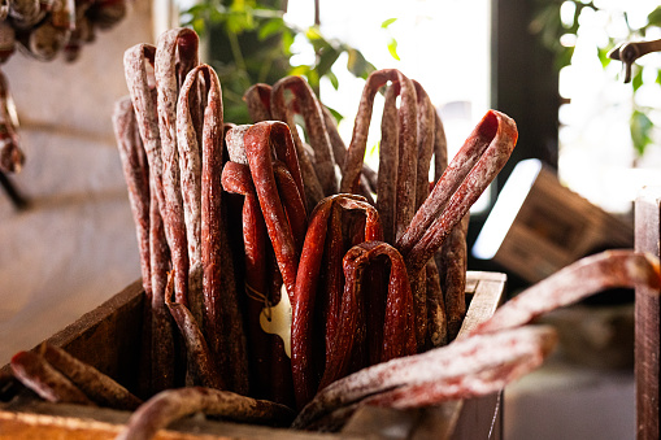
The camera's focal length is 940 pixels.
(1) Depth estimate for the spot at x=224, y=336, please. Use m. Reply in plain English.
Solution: Seen from the camera, the spot at x=224, y=336 lies at a depth of 0.78 metres.
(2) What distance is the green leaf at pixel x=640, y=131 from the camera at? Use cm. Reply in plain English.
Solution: From the lens, the green leaf at pixel x=640, y=131 is about 147 centimetres away.
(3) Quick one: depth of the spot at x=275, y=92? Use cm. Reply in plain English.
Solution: The spot at x=275, y=92 sits 83 centimetres from the camera.
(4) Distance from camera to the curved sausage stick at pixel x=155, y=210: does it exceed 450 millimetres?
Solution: yes
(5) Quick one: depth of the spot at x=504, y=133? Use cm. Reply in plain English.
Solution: Along the camera's viewing axis, the spot at x=504, y=133 is 73 centimetres out.
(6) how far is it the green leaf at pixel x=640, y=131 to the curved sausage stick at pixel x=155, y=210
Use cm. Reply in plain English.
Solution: The actual distance between the green leaf at pixel x=640, y=131 and the curved sausage stick at pixel x=155, y=210 is close to 93 centimetres.
